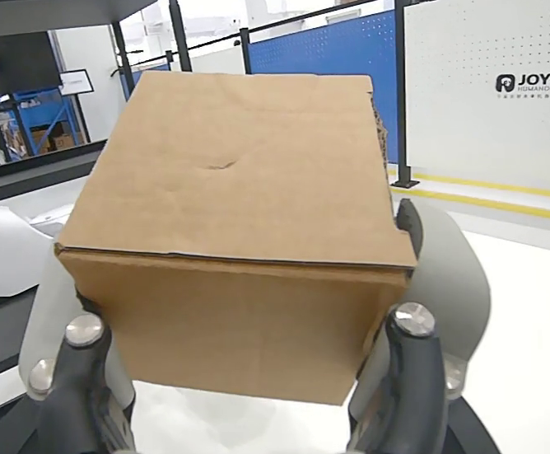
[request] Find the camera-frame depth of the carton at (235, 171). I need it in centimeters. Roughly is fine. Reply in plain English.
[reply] The range from the camera to the carton at (235, 171) is 10 centimeters.
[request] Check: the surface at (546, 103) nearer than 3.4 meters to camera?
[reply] Yes
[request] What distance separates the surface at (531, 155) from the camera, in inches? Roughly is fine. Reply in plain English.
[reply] The estimated depth of the surface at (531, 155) from the camera is 74 inches.
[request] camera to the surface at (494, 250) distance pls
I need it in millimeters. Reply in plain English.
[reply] The range from the camera to the surface at (494, 250) is 543 millimeters.
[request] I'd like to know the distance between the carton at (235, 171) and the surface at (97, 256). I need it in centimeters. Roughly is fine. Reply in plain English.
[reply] The distance separating the carton at (235, 171) and the surface at (97, 256) is roughly 4 centimeters.
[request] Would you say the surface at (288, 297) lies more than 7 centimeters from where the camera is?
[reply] Yes
